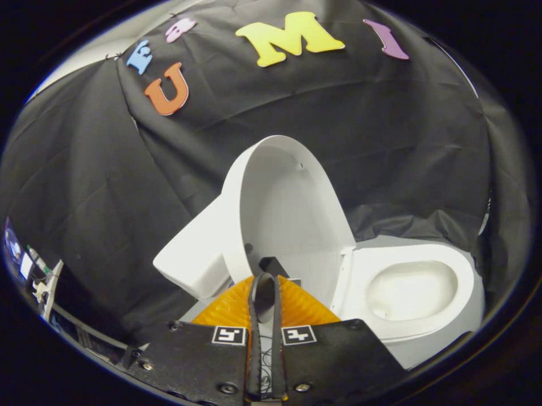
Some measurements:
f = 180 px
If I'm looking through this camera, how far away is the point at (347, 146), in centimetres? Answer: 74.7 centimetres
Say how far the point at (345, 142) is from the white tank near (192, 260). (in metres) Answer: 0.802 metres
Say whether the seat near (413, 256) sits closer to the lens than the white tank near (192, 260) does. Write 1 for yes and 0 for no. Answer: 0
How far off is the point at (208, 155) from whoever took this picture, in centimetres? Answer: 96.2 centimetres
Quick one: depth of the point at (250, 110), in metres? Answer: 0.752 metres
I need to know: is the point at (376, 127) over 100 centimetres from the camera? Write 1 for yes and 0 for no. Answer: 0
